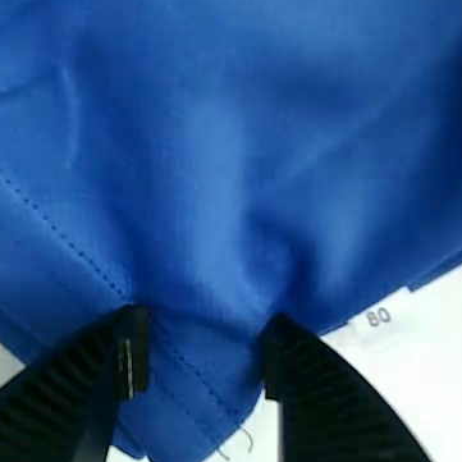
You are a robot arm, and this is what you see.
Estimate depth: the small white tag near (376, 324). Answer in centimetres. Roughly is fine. 13 centimetres
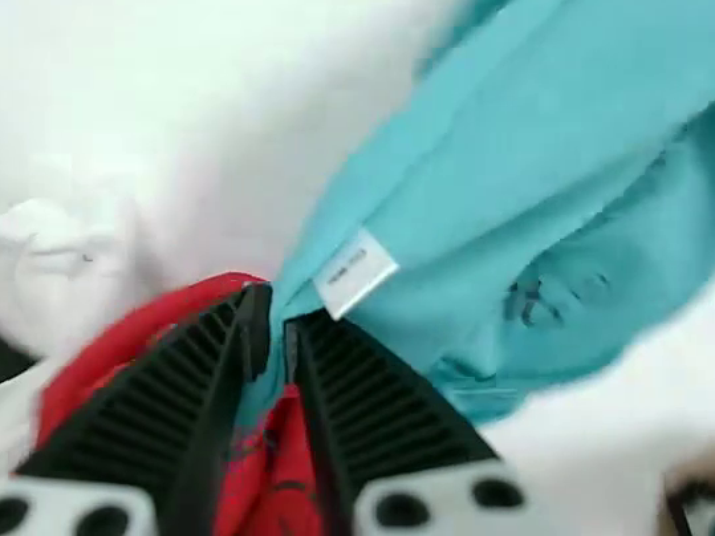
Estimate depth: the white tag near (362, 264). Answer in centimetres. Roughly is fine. 12 centimetres
